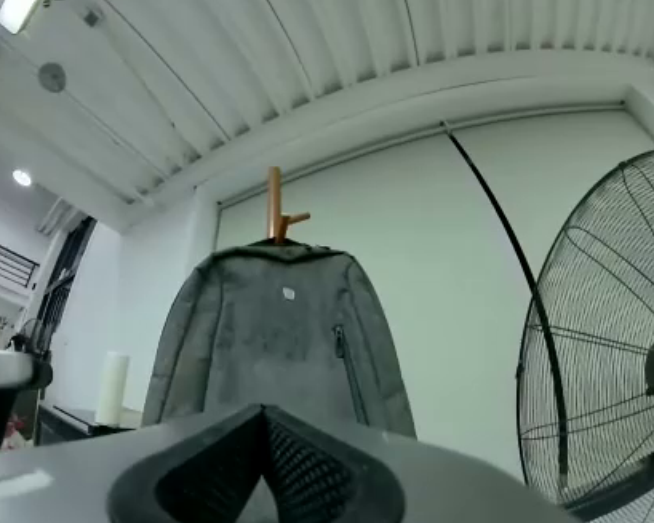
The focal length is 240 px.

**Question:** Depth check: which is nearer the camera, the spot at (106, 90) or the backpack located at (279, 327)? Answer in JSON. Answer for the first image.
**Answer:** {"answer": "backpack located at (279, 327)"}

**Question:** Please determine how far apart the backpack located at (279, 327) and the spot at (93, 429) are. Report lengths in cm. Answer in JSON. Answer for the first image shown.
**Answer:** {"answer_cm": 49.1}

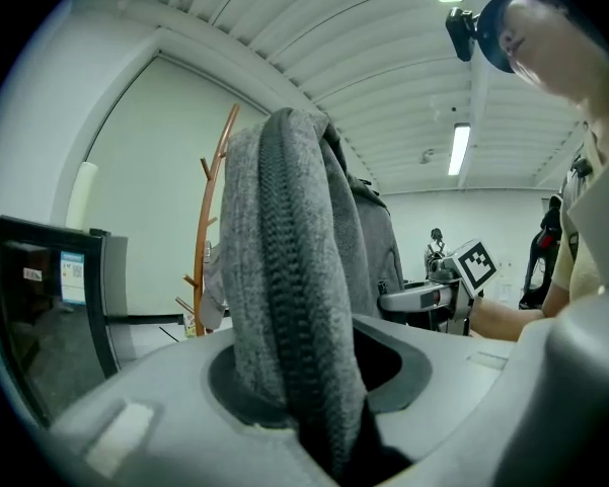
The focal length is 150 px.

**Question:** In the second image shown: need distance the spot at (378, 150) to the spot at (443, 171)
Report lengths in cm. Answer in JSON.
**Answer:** {"answer_cm": 143.9}

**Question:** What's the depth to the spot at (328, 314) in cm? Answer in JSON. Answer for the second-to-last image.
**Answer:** {"answer_cm": 33.9}

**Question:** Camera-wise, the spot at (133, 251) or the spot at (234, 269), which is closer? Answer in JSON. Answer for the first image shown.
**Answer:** {"answer": "spot at (234, 269)"}

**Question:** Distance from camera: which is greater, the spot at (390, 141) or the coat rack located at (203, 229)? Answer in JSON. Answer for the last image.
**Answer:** {"answer": "spot at (390, 141)"}

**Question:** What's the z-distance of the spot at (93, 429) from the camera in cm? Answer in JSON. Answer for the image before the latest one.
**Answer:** {"answer_cm": 27.9}

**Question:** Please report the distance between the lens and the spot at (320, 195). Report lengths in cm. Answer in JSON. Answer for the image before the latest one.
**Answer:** {"answer_cm": 154.4}

